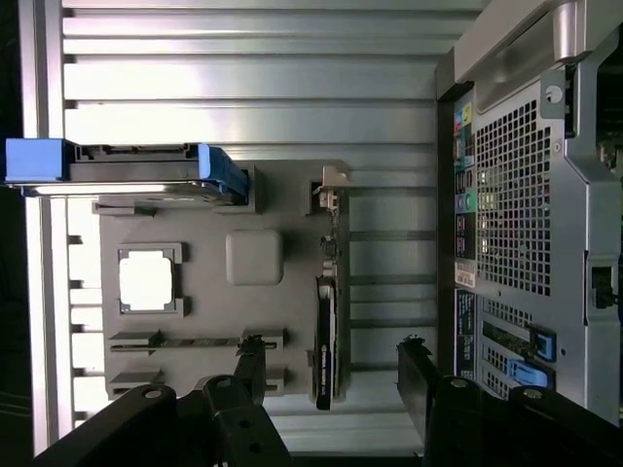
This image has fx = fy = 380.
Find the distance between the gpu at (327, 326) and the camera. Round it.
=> around 26 cm
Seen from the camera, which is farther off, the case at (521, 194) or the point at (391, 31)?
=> the point at (391, 31)
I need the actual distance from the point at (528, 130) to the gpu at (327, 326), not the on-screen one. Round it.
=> around 18 cm
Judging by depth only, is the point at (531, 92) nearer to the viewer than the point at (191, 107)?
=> yep
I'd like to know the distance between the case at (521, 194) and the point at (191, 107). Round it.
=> around 27 cm
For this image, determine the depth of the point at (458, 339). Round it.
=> around 33 cm
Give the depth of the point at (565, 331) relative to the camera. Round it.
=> around 19 cm
